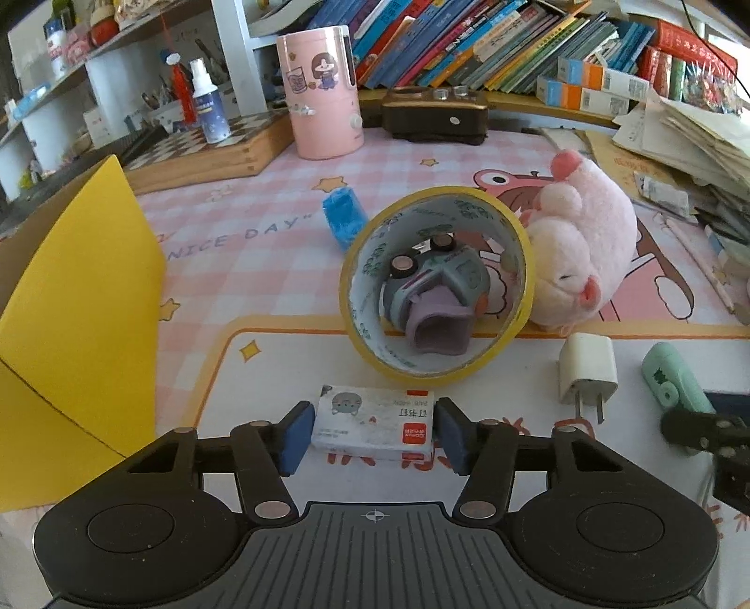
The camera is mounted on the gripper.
From the camera's view, the space between the white charger plug located at (587, 371) and the tape roll located at (441, 210) lies on which side of the tape roll located at (441, 210), right or left?
Answer: Right
Would the left arm have the shorter reach to the white charger plug located at (587, 371), if arms stood at the photo's left and right edges?
Answer: No
